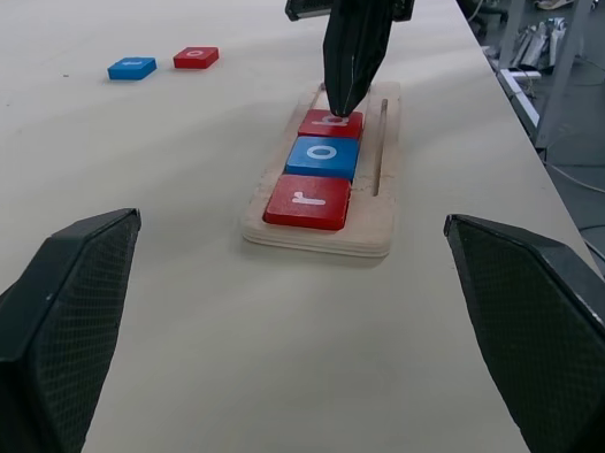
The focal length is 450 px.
true width of the blue block at (323, 156):
2.9cm.
the blue block at (323, 156) or the wooden tray farther away:
The blue block.
